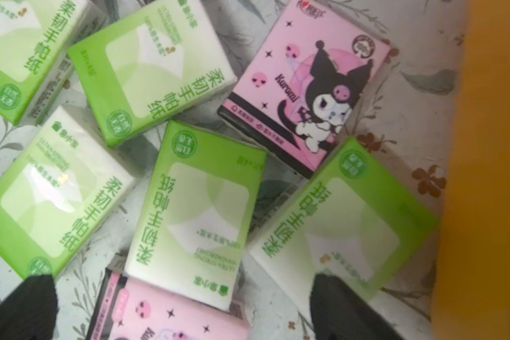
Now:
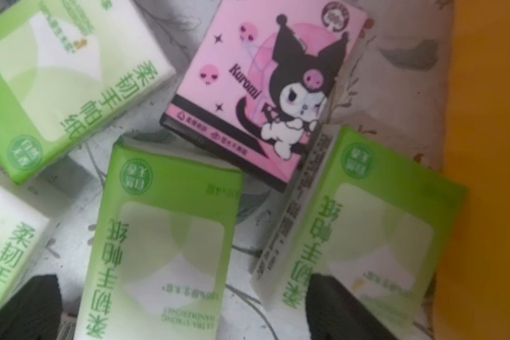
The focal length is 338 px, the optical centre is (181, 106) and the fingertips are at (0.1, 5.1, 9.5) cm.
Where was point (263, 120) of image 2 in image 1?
[298, 119]
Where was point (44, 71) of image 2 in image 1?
[142, 66]
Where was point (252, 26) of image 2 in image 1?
[296, 47]
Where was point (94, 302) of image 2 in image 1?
[144, 236]
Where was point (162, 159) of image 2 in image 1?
[206, 134]
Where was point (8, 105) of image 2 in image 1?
[112, 87]
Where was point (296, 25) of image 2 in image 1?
[331, 50]
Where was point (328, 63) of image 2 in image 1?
[355, 82]
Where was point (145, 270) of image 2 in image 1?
[185, 216]
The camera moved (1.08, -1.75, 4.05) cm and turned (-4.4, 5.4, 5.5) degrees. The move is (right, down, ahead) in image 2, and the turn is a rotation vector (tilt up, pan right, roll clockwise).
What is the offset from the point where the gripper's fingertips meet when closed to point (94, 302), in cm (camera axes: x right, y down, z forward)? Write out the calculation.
Same point in image 1: (144, 236)
Lens distortion: small
Corrected for the turn = (144, 236) rotated by (4.4, -5.4, -5.5) degrees = (124, 213)
Disparity in y = 213 - 302 = -89 px
Pixels from centre = 213 - 106 = 107 px
Depth = (focal length * move down - pixels from centre * move ahead) / disparity = (338 * (-1.75) - 107 * 4.05) / (-89) = (-591.5 - 433.35) / (-89) = -1024.85 / (-89) = 11.5 cm
Right of the camera ~ -3.0 cm
Down from the camera ~ 6.2 cm
From the fingertips = (right, down, depth) - fingertips = (-3.0, 6.2, 11.5) - (0.1, 5.1, 9.5) = (-3.1, 1.1, 2.0) cm
If I closed now, would that point be between the fingertips? no
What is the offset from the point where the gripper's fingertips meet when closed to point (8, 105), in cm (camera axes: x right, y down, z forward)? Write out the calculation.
Same point in image 1: (112, 87)
Lens distortion: small
Corrected for the turn = (112, 87) rotated by (4.4, -5.4, -5.5) degrees = (75, 69)
Disparity in x = 75 - 8 = 67 px
Pixels from centre = 75 - 181 = -106 px
Depth = (focal length * move right - pixels from centre * move ahead) / disparity = (338 * 1.08 - (-106) * 4.05) / 67 = (365.04 - (-429.3)) / 67 = 794.34 / 67 = 11.9 cm
Right of the camera = (x - centre x) * depth / focal length = (8 - 181) * 11.9 / 338 = -6.1 cm
Down from the camera = (y - centre y) * depth / focal length = (105 - 106) * 11.9 / 338 = 0.0 cm
From the fingertips = (right, down, depth) - fingertips = (-6.1, 0.0, 11.9) - (0.1, 5.1, 9.5) = (-6.2, -5.1, 2.4) cm
If I closed now, would that point be between the fingertips? no
